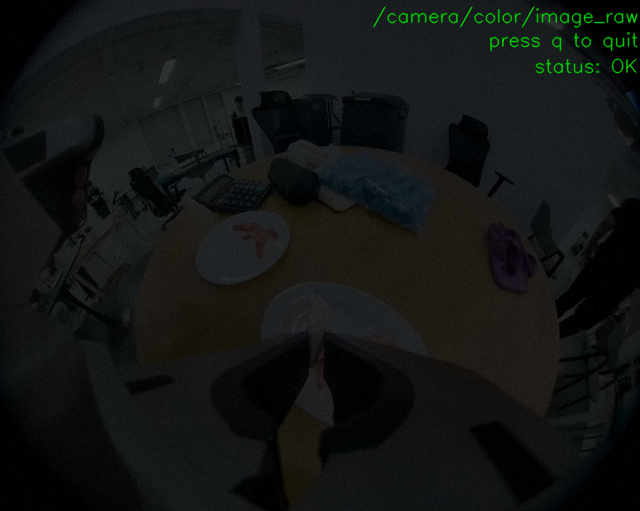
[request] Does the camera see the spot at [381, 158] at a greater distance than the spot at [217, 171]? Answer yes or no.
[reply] No
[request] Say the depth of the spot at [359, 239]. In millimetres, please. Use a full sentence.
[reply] The distance from the camera to the spot at [359, 239] is 236 mm.
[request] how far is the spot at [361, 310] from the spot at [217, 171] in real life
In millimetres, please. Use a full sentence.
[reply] In the real scene, the spot at [217, 171] and the spot at [361, 310] are separated by 2709 mm, point to point.
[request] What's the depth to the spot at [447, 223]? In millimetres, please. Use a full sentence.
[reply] The spot at [447, 223] appears at a camera distance of 265 mm.
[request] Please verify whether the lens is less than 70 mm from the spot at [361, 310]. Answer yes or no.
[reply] No
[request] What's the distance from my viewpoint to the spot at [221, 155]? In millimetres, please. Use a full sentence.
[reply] The spot at [221, 155] is at a depth of 1540 mm.
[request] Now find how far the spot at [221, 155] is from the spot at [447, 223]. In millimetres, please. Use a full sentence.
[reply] Going straight from the spot at [447, 223] to the spot at [221, 155] covers 2264 mm.
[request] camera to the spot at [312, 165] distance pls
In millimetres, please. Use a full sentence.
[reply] In this image, the depth of the spot at [312, 165] is roughly 391 mm.
